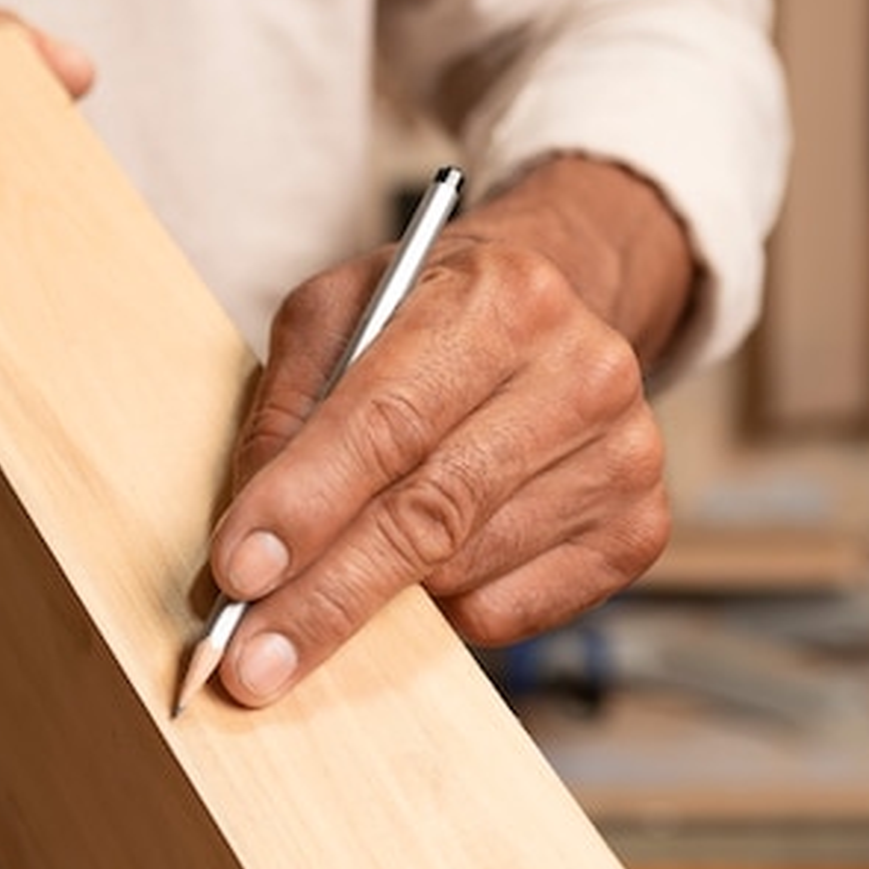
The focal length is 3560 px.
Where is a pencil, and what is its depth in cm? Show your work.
Pixel: (354, 349)
Edges: (172, 714), (455, 166)
Span in the image = sqrt((455 - 172)**2 + (714 - 166)**2) = 617 px
Physical span ~ 14.8 cm
Distance from the camera = focal length * physical span / span in the image = 3560 * 14.8 / 617 = 85.4 cm
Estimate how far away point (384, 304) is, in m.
0.850
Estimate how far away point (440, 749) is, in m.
0.815
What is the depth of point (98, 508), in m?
0.839
